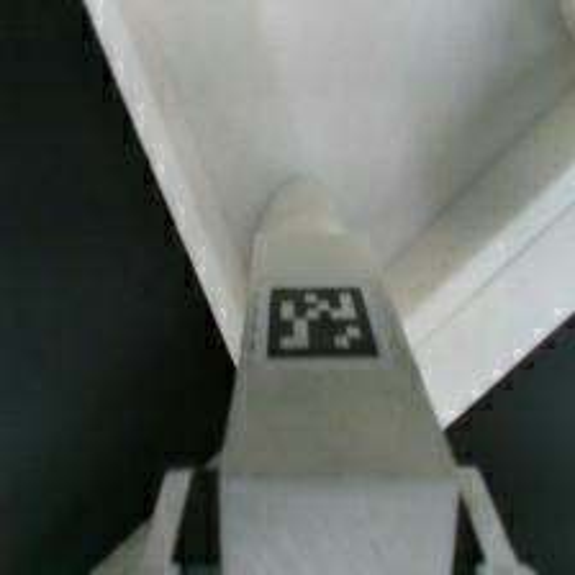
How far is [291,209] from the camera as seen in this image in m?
0.128

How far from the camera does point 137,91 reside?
0.358ft

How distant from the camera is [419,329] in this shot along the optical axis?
0.129 meters

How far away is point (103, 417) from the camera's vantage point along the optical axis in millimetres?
158

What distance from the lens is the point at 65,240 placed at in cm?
14.3

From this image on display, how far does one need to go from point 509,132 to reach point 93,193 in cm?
14.6

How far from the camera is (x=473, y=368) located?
132 mm

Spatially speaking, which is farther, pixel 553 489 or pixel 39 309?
pixel 553 489

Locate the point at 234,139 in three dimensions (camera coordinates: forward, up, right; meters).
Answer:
(0.139, 0.028, -0.019)

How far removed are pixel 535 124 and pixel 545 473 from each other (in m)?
0.091

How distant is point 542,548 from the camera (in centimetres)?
18.9

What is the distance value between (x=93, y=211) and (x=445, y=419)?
0.415 feet

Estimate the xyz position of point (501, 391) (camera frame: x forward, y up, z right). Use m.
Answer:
(0.168, -0.025, 0.087)

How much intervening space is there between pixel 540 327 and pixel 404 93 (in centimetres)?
6.1

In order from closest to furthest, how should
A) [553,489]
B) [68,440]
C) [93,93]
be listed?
[93,93], [68,440], [553,489]

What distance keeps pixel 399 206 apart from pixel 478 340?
0.123 feet

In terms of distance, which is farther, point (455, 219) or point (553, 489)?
point (553, 489)

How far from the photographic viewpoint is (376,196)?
146 millimetres

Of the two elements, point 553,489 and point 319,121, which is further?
point 553,489

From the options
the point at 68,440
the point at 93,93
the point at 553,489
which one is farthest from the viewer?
the point at 553,489

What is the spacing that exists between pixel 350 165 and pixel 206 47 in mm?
53

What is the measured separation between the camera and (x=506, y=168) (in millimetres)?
141

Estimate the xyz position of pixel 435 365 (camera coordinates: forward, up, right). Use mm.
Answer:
(131, -15, 46)
